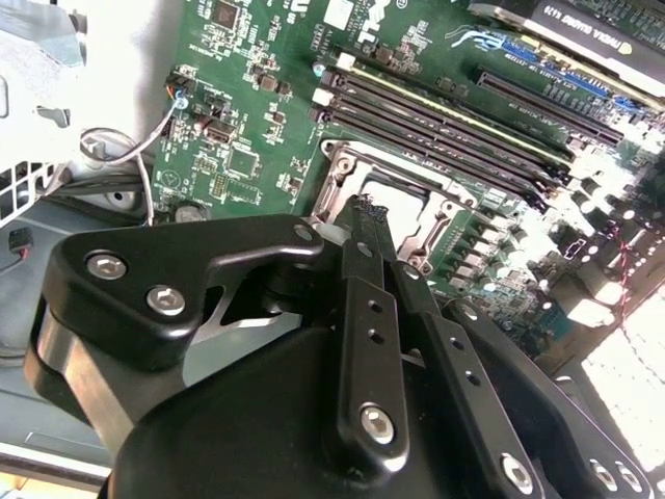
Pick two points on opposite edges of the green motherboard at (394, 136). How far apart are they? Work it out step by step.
Actual size ~ 25.2 cm
Opposite edges: (177, 54), (576, 206)
Size in the image = sqrt((576 - 177)**2 + (206 - 54)**2) = 427 px
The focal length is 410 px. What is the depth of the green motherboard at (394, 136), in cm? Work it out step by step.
Depth = focal length * actual size / size in the image = 410 * 25.2 / 427 = 24.2 cm
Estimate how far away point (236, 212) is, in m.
0.271
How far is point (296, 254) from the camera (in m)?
0.106
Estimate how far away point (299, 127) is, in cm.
23.8
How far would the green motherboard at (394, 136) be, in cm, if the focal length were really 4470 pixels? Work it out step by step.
Depth = focal length * actual size / size in the image = 4470 * 25.2 / 427 = 263.8 cm
